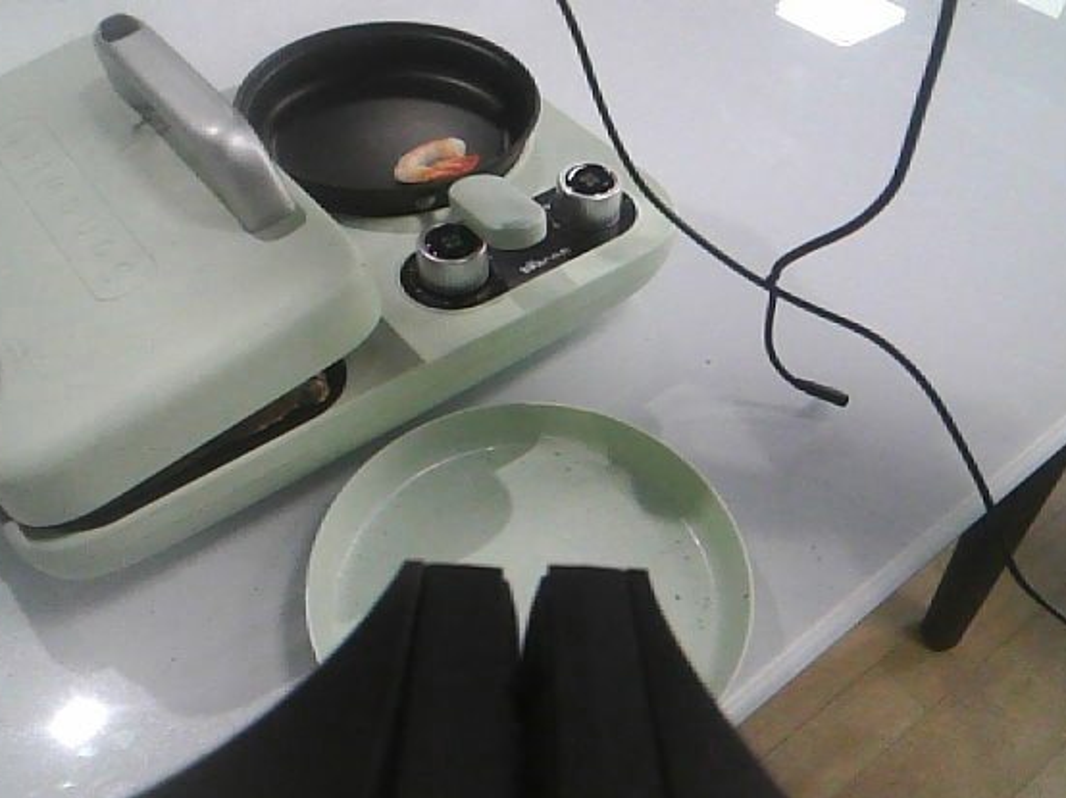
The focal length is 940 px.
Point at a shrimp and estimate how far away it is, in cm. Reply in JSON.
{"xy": [441, 158], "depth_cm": 52.4}
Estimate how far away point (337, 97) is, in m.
0.565
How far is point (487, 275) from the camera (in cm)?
45.2
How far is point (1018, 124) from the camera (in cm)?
64.9
